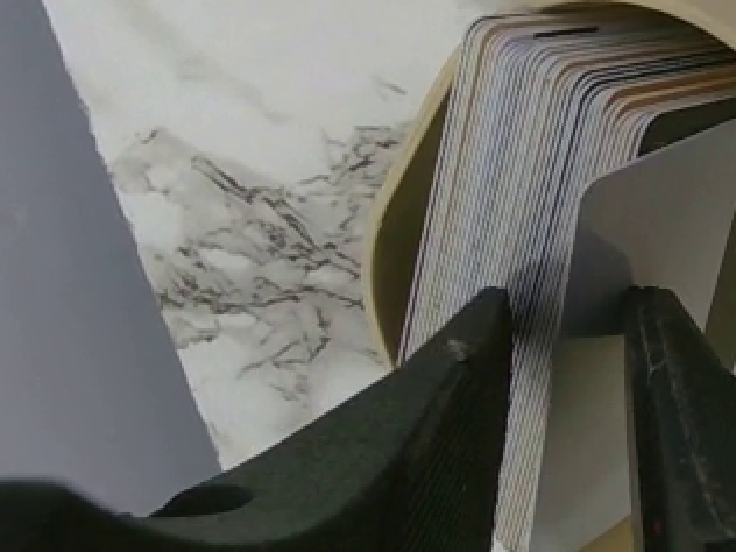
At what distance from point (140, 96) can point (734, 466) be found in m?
0.23

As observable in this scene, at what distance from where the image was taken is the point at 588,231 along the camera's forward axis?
0.13 metres

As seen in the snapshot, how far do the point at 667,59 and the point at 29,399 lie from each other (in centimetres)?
24.7

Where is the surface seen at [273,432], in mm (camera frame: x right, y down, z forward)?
(-24, 43, 305)

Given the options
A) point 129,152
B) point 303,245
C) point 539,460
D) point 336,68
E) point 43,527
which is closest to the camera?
point 43,527

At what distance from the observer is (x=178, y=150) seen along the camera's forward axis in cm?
28.1

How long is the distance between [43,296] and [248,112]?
0.11m

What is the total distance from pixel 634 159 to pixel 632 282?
0.85 inches

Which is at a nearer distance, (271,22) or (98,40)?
(271,22)

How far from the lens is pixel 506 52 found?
0.14m

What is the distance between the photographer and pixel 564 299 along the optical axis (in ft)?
0.46

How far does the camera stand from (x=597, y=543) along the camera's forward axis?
0.19m

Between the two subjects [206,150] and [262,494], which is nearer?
[262,494]

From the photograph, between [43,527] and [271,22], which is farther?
[271,22]

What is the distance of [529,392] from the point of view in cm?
15.0

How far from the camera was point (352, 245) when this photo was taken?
254 millimetres

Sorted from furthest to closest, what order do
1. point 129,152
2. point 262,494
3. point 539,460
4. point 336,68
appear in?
1. point 129,152
2. point 336,68
3. point 539,460
4. point 262,494

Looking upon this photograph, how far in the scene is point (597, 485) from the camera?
166mm

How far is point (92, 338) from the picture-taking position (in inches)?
13.67

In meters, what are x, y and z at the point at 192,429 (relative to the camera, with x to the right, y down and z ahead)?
(-0.056, 0.050, 0.367)

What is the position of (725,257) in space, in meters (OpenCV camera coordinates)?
(0.058, -0.003, 0.158)

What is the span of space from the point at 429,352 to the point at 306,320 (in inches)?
6.38

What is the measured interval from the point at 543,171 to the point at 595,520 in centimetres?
6.6
